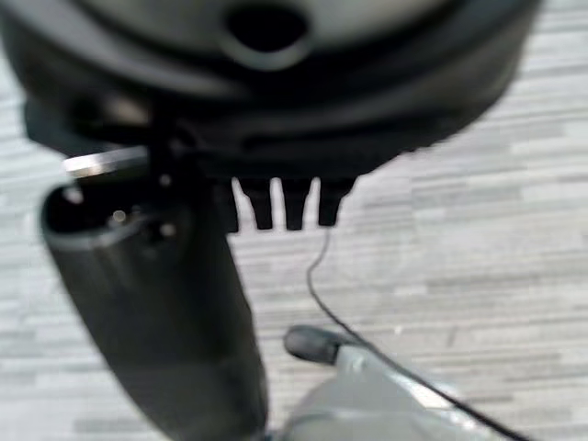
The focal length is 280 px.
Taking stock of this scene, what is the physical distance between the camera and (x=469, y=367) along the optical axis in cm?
56.0

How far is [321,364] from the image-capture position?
0.574 metres

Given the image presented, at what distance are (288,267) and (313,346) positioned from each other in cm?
17.0

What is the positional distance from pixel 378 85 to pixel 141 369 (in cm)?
8.0

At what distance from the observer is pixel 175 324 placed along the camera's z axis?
6.3 centimetres

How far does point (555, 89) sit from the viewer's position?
643 millimetres

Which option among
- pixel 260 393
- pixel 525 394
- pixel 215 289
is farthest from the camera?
pixel 525 394

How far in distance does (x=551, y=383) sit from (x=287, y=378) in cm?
52.7

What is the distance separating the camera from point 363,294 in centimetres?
60.3

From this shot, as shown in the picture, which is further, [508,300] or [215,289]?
[508,300]

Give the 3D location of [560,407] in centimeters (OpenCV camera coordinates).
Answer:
(52.8, 34.9, 53.3)

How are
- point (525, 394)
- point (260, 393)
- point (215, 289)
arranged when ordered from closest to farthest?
point (215, 289)
point (260, 393)
point (525, 394)

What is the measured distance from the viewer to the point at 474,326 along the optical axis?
1.876ft

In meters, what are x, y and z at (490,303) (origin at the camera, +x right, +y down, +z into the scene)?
(0.411, 0.153, 0.578)

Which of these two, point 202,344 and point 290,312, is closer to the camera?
point 202,344

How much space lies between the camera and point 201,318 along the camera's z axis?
6.6 centimetres

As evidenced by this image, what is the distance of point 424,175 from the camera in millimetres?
639

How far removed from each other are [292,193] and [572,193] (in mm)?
770

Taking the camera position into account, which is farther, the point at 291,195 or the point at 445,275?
the point at 445,275

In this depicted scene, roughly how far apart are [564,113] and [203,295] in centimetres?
90.8

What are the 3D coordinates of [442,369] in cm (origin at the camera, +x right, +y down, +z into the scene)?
(30.3, 28.3, 56.3)

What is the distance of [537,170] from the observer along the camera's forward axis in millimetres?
616

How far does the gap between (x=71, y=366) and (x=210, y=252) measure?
80.3cm
